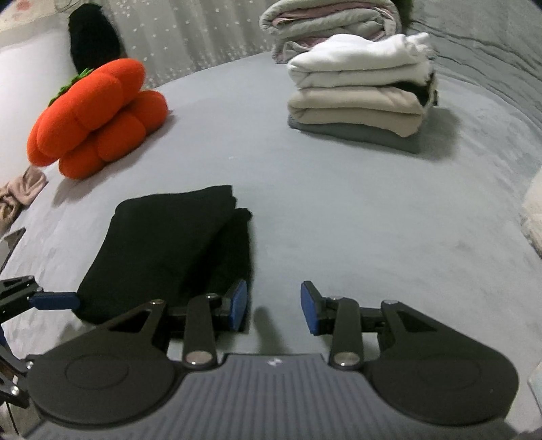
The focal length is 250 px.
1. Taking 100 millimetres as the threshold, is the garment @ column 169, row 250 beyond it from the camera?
yes
